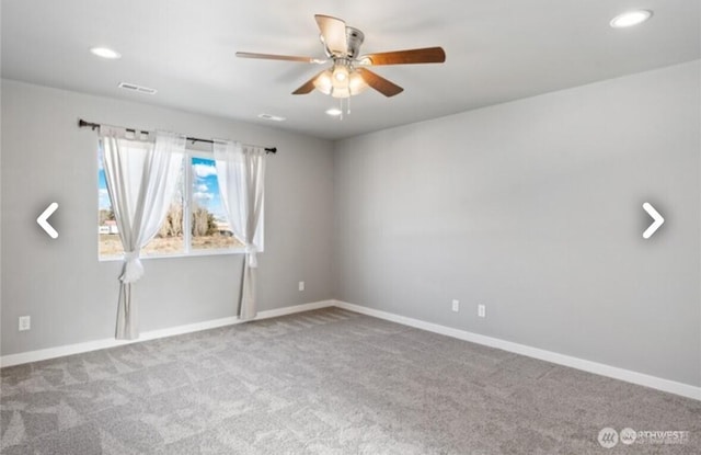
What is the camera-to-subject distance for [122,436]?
95.3 inches

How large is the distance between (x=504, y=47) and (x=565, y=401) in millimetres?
2697

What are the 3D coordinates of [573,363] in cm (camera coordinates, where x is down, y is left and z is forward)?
(128, -210, 364)

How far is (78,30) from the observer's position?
2625mm

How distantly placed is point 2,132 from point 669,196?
19.2 feet

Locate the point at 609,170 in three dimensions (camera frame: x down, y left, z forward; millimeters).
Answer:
(-508, -2310, 3439)

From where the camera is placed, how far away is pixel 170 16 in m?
2.45

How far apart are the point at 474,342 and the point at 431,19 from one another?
3.36 metres

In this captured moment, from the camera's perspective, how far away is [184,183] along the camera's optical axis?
4691 mm

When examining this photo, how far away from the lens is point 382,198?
17.9 feet

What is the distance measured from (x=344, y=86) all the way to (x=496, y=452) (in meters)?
2.57

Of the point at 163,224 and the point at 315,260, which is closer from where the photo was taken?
the point at 163,224

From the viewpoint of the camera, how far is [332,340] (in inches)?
173

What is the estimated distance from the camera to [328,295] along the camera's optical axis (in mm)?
6148

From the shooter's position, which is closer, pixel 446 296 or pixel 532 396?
pixel 532 396

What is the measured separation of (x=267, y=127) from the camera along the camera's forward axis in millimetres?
5316

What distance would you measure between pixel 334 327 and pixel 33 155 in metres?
3.66

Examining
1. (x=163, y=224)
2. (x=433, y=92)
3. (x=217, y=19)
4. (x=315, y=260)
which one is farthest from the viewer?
(x=315, y=260)

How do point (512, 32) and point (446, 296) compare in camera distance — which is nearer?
point (512, 32)

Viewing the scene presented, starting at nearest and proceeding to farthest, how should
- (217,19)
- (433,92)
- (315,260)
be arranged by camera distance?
1. (217,19)
2. (433,92)
3. (315,260)

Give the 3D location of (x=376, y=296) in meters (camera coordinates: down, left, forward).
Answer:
(0.99, -0.37, 5.55)

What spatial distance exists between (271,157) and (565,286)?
3922mm

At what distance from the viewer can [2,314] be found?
353 centimetres
